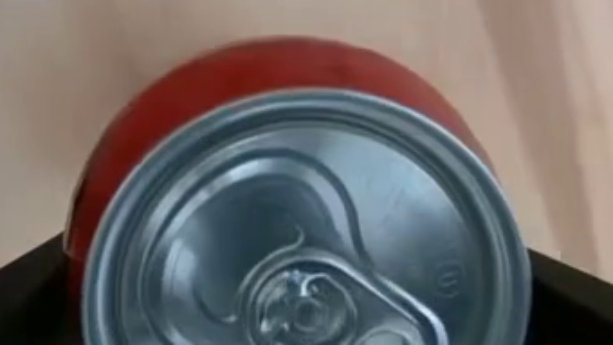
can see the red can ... yes
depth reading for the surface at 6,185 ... 17.1 cm
